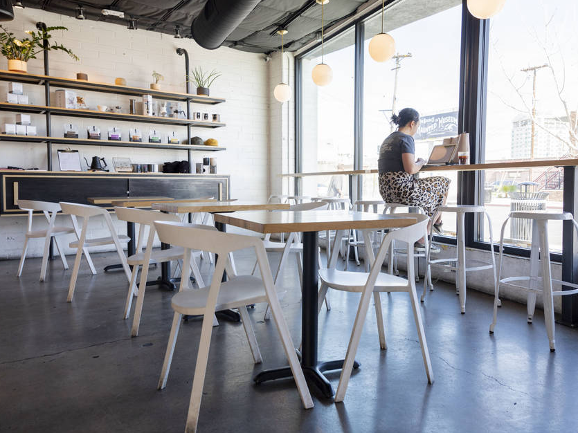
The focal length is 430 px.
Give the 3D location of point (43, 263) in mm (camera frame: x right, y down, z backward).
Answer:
(-2383, 453, -4310)

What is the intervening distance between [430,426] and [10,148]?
5852 millimetres

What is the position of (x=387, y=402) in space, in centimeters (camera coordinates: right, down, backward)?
(43, 80, -186)

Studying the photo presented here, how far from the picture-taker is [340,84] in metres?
6.19

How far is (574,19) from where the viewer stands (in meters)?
3.28

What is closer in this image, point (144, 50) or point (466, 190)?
point (466, 190)

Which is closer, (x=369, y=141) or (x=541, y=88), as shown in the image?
(x=541, y=88)

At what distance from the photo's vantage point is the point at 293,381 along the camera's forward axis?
2.09 m

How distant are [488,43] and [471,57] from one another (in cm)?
17

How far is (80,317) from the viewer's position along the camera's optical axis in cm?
310

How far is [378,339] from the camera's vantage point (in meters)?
2.62

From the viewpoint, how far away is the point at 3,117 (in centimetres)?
549

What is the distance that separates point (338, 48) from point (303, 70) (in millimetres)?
954

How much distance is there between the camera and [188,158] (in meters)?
6.61

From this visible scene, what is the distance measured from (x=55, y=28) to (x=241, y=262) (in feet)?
12.0

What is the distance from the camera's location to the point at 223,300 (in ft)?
5.76

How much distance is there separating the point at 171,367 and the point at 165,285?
1784 millimetres

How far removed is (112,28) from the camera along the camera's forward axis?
6.07 m

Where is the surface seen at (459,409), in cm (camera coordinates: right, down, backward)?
(71, 81, -178)

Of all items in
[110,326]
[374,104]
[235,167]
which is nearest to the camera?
[110,326]

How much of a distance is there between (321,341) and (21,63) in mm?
4972

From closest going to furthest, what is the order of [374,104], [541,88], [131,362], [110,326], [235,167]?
[131,362] → [110,326] → [541,88] → [374,104] → [235,167]

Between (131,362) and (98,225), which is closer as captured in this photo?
(131,362)
